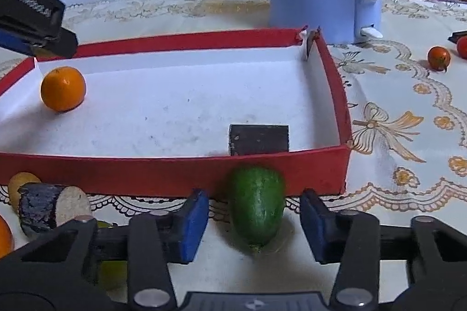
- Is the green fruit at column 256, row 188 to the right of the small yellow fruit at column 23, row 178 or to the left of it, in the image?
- right
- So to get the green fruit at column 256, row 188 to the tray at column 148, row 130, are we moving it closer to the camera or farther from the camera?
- farther
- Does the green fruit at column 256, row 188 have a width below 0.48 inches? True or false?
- false
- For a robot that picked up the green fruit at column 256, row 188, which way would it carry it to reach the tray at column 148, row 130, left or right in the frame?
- left
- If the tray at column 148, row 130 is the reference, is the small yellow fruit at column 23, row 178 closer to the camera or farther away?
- closer
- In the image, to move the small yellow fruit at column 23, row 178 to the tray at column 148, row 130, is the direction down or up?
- up
